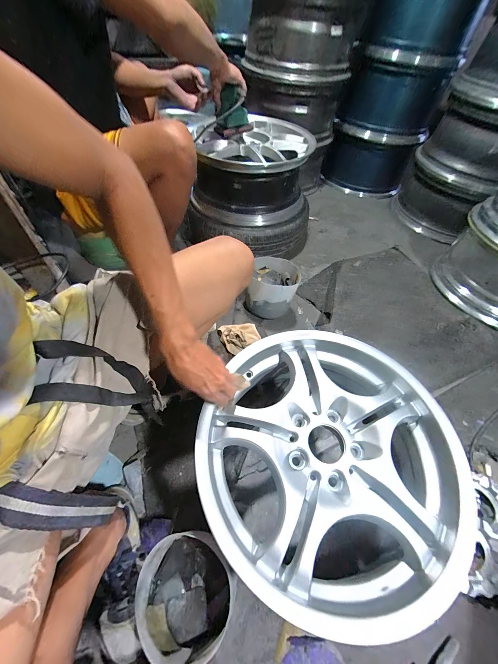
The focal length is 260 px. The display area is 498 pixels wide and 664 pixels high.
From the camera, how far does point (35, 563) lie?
28.9cm

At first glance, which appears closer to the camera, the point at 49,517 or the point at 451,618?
the point at 49,517

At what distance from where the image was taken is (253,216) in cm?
95.3

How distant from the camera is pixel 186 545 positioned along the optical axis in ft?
1.649

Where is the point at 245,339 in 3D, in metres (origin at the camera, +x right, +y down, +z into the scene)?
(-0.012, 0.024, 0.792)

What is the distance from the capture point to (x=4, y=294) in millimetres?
253

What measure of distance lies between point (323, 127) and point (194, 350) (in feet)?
4.836

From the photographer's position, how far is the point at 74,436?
1.037ft

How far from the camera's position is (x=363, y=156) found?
1.587 m

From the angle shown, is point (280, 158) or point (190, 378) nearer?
point (190, 378)

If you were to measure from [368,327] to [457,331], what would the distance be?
0.291m

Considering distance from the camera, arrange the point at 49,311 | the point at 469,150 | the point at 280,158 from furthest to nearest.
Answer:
1. the point at 469,150
2. the point at 280,158
3. the point at 49,311

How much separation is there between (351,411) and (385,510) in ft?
0.526

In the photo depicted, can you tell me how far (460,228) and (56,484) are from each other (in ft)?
5.399

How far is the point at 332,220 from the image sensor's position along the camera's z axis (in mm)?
1332

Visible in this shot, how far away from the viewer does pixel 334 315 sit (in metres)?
0.894

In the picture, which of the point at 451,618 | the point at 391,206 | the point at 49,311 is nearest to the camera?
the point at 49,311

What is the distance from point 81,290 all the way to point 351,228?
1.267 meters

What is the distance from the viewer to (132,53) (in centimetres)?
78.7

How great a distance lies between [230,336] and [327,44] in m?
1.275

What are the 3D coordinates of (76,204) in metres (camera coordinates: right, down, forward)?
(-0.471, -0.349, 0.704)

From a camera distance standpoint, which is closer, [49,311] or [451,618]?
[49,311]

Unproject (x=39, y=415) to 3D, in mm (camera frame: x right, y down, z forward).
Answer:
(-251, 100, 308)
